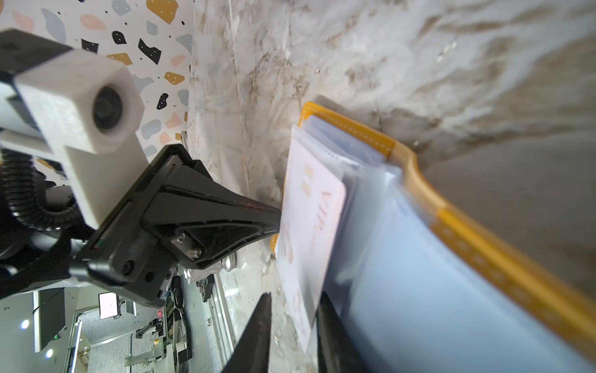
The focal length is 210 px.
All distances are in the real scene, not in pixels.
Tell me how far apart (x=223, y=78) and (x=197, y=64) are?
0.543 ft

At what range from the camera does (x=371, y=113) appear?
0.089 metres

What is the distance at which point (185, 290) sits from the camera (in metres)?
0.602

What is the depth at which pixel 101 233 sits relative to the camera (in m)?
0.117

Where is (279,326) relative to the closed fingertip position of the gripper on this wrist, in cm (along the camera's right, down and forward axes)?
(-1.0, 5.2, 6.6)

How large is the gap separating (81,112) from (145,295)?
10.9 centimetres

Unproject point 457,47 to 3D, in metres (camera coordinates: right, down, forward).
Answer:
(0.050, -0.039, 0.064)

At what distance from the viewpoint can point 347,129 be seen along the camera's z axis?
0.094 meters

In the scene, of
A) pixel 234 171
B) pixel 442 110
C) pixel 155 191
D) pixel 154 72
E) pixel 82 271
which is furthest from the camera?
pixel 154 72

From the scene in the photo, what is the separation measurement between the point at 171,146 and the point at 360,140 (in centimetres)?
14.9

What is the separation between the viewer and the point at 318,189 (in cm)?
8.7

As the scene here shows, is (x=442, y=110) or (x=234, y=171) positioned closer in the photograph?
(x=442, y=110)

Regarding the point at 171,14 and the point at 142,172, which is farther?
the point at 171,14

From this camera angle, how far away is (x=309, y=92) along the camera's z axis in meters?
0.122

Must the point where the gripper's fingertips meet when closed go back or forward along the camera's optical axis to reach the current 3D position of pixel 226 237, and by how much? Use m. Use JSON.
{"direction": "forward", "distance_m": 0.060}

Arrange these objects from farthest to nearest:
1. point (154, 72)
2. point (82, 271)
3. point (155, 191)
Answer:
1. point (154, 72)
2. point (155, 191)
3. point (82, 271)

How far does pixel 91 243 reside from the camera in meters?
0.114

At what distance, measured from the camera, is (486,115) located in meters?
0.059

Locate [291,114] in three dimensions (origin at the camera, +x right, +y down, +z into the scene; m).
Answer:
(-0.002, -0.043, 0.139)

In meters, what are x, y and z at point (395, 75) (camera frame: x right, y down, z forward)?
(0.039, -0.039, 0.080)

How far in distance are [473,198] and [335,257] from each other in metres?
0.050

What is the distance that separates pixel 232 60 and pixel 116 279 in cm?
20.8

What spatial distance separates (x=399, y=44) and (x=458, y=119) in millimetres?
35

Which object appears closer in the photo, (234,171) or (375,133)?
(375,133)

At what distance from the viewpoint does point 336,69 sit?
0.105 metres

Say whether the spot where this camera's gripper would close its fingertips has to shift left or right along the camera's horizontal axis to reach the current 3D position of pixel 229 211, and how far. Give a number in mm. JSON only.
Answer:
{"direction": "left", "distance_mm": 40}

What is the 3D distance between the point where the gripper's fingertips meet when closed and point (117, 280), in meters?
0.098
